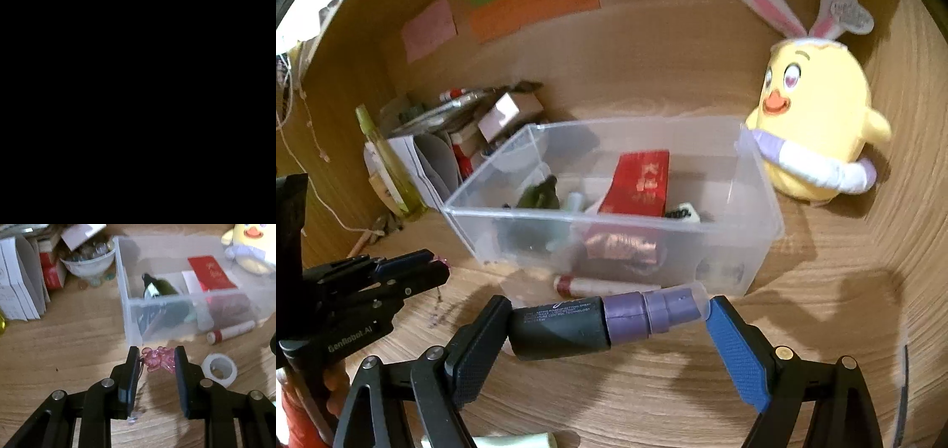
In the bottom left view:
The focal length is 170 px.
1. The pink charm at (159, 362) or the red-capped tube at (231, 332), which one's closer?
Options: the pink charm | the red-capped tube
the pink charm
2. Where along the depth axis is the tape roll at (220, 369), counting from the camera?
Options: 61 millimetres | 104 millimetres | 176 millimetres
176 millimetres
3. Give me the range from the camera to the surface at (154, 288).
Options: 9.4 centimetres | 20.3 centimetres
20.3 centimetres
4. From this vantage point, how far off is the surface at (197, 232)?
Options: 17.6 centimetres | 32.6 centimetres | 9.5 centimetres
32.6 centimetres
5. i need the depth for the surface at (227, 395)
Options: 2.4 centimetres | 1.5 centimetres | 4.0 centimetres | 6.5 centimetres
6.5 centimetres
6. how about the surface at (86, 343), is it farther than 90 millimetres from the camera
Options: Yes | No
Yes
